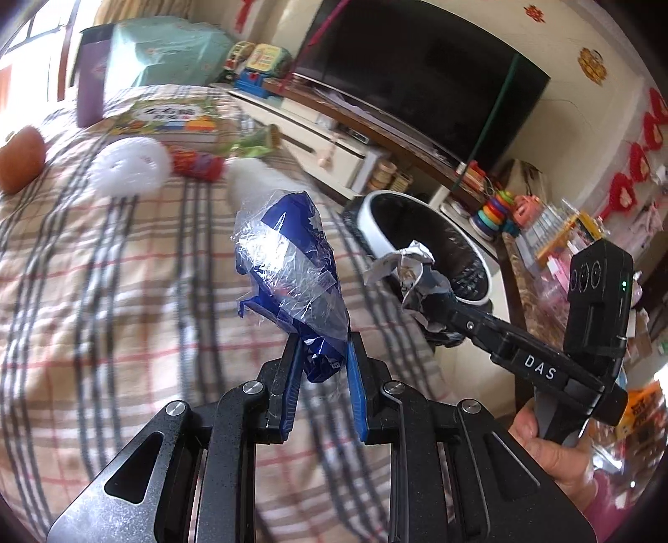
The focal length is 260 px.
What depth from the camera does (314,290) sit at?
0.115 meters

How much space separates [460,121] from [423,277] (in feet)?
3.895

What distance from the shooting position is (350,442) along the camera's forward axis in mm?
143

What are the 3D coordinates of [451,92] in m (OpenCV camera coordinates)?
(0.604, -0.840, 0.856)

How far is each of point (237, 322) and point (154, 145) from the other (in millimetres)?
181

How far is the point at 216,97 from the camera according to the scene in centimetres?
44.0

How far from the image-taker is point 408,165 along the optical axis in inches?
49.81

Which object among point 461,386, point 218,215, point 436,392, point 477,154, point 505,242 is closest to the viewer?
point 436,392

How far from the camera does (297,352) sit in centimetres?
10.4

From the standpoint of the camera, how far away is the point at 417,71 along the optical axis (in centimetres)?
88.3

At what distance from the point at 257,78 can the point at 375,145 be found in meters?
0.812

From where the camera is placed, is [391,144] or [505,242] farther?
[391,144]

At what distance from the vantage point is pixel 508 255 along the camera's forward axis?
2.147 ft

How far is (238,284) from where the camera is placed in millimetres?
189

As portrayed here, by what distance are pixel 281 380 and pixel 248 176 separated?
175mm

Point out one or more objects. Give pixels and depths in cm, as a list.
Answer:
- blue wrapper [288, 267]: 11.9 cm

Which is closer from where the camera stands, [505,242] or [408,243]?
[408,243]

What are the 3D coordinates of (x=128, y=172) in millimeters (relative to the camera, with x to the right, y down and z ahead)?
(-177, -94, 174)
